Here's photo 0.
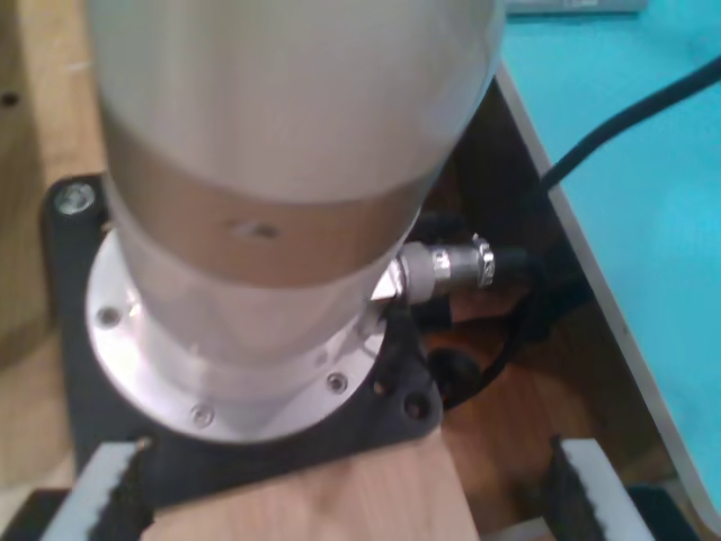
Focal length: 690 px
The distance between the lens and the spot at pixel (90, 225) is 293 millimeters.
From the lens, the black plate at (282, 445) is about 262 millimeters away.
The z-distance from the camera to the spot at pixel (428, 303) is 275 millimeters.
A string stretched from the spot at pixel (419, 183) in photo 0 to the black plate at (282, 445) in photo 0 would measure 163 millimeters.
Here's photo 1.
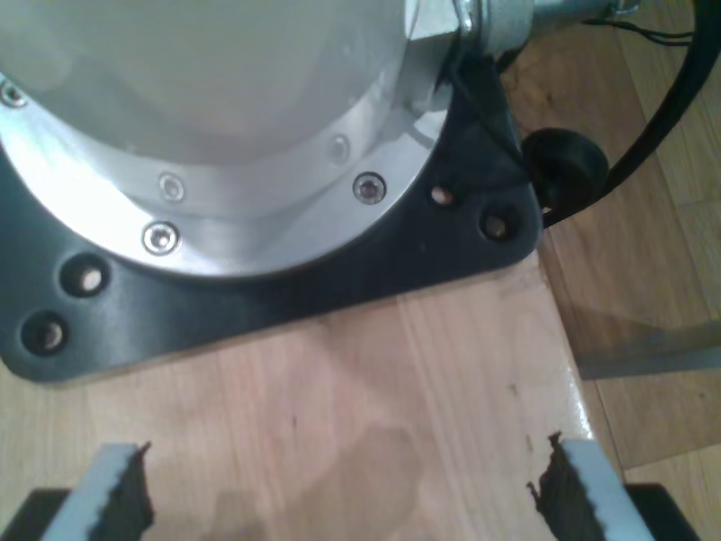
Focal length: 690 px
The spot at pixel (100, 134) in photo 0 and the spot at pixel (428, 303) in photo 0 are 166 millimeters apart.
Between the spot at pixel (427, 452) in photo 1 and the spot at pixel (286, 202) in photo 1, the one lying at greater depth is the spot at pixel (427, 452) in photo 1.
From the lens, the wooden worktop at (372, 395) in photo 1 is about 183 millimeters away.
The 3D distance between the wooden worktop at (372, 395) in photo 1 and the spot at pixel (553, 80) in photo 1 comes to 959 millimeters.
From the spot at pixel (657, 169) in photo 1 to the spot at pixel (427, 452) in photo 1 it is 931 millimeters.
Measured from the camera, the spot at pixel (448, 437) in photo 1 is 183 millimeters away.
